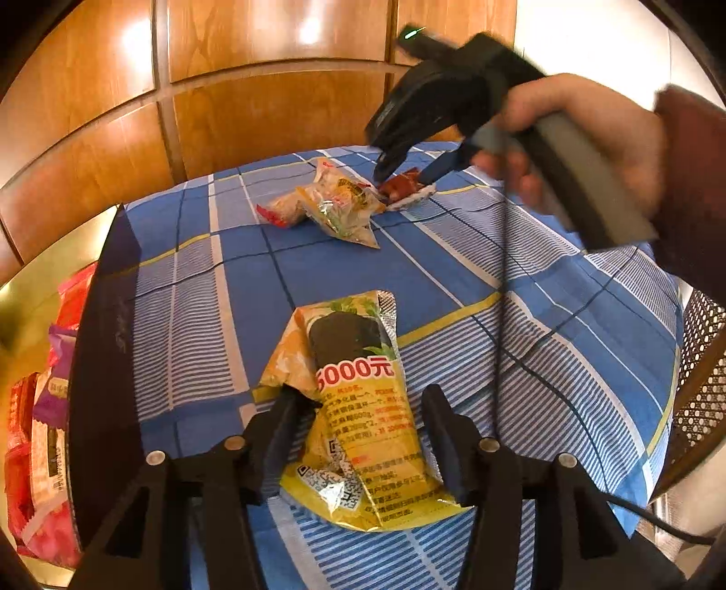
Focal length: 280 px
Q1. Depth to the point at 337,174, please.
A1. 217 millimeters

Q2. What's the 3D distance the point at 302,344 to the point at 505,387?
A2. 104 millimeters

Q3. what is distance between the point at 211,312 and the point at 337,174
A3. 153 millimeters

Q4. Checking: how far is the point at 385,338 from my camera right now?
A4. 117 millimeters

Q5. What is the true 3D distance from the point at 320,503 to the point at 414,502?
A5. 34 millimeters

